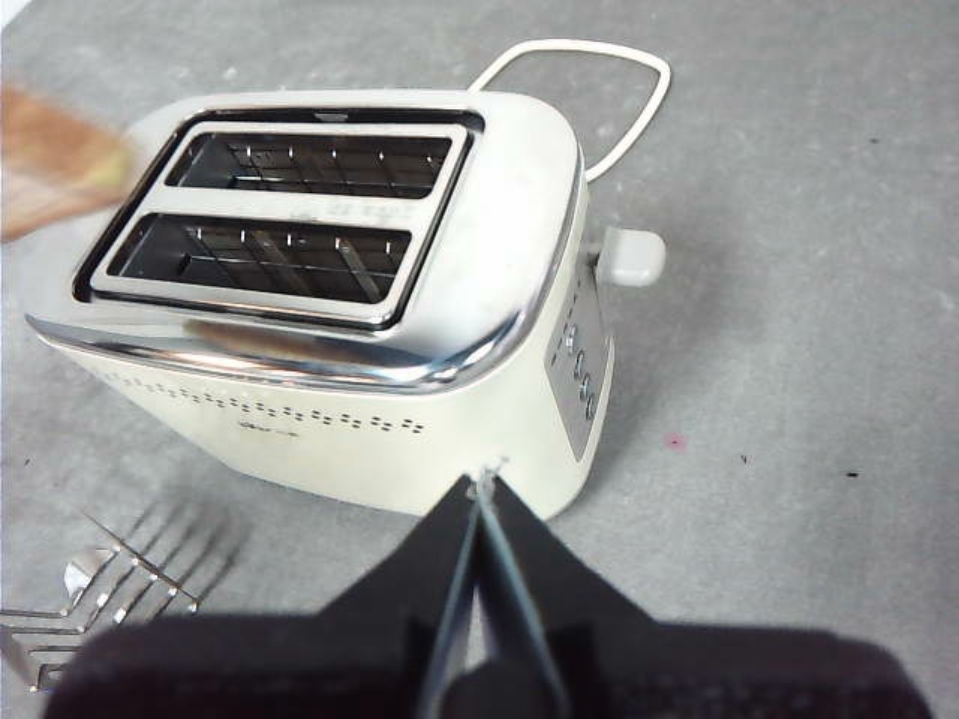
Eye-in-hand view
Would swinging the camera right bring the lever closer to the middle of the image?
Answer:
yes
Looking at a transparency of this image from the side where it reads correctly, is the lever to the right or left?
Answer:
right
